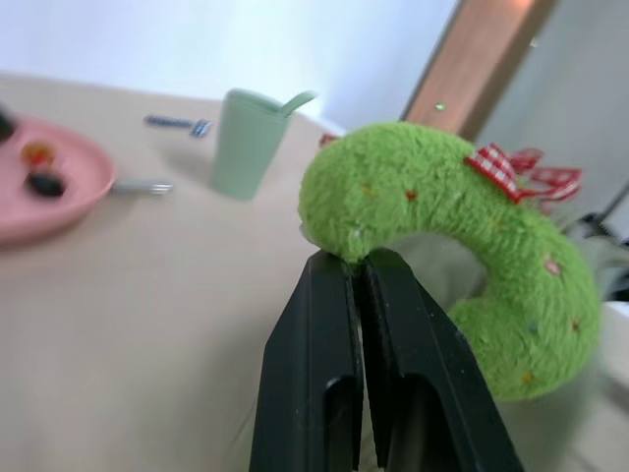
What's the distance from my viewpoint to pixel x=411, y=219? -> 9.1 cm
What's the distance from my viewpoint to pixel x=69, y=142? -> 33.5 cm
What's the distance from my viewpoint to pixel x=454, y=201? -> 9.6 cm
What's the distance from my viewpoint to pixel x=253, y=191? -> 43.3 cm
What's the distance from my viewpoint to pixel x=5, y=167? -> 29.3 cm
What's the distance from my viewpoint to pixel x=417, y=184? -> 9.0 cm
